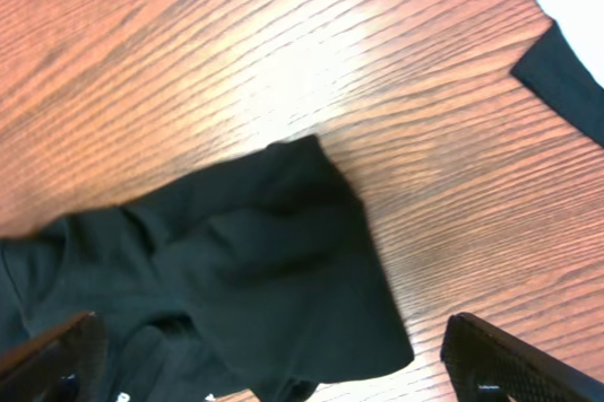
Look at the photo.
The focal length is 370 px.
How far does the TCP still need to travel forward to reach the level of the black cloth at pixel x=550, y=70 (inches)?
about 6.8 inches

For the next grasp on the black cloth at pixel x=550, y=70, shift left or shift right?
right

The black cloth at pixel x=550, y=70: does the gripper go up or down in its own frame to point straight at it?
up

